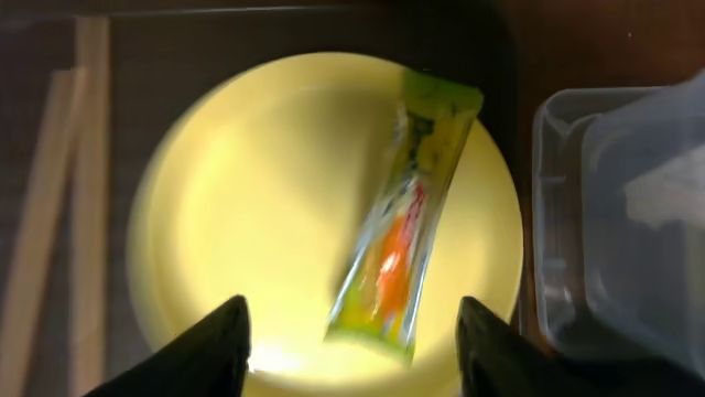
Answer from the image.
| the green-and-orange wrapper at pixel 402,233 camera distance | 175 mm |
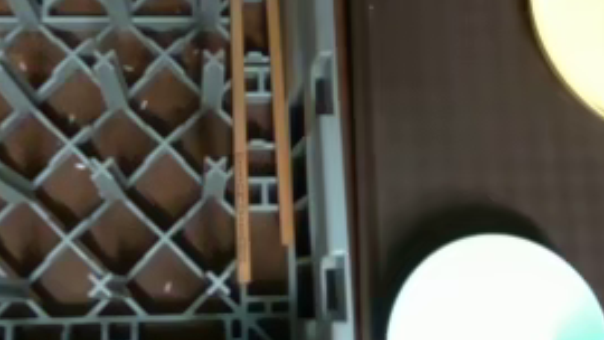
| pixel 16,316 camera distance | 389 mm |
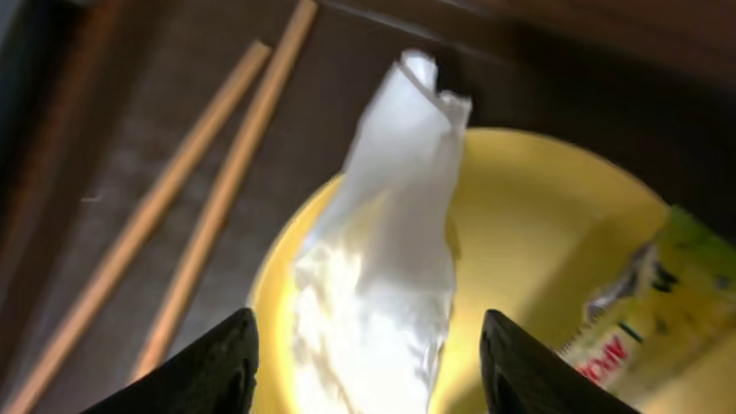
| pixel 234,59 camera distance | 177 mm |
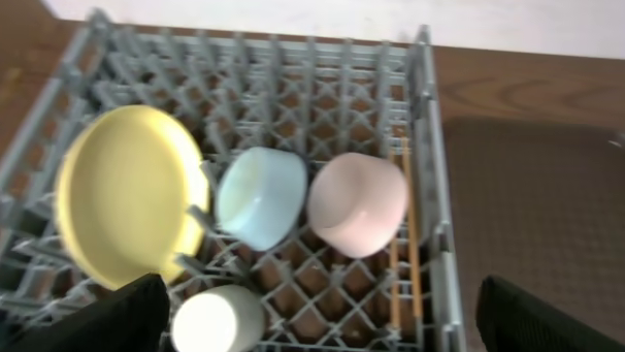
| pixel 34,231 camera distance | 403 mm |
